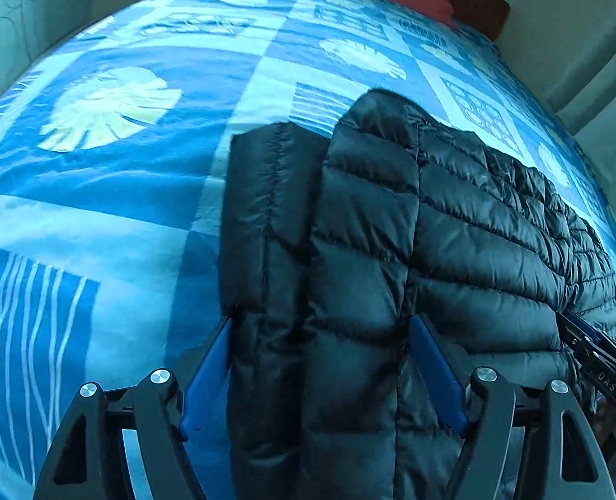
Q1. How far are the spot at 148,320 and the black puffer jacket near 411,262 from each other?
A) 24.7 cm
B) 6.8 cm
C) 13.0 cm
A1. C

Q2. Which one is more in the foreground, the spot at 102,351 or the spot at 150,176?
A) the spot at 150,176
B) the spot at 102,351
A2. B

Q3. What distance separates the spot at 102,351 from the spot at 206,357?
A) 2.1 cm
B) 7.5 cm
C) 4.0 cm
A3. B

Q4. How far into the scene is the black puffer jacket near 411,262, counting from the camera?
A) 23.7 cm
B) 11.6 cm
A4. B

